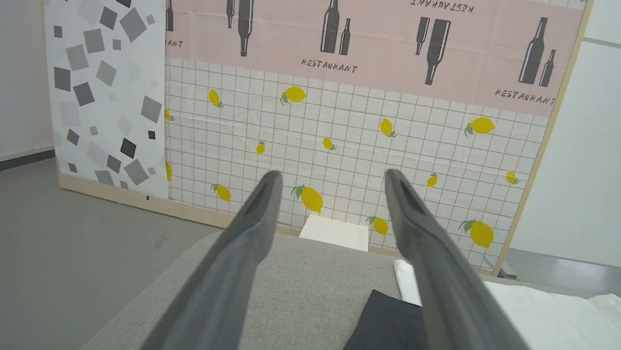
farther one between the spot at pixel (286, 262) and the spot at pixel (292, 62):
the spot at pixel (292, 62)
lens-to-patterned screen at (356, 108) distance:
859 millimetres
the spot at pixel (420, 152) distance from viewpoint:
861 millimetres
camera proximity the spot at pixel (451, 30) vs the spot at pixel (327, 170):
the spot at pixel (451, 30)
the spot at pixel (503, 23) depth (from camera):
707 millimetres
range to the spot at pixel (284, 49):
845 millimetres
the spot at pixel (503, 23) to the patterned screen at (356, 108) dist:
478 millimetres
